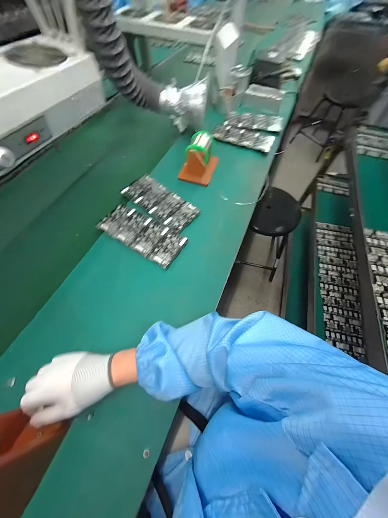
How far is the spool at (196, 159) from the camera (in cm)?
59.3
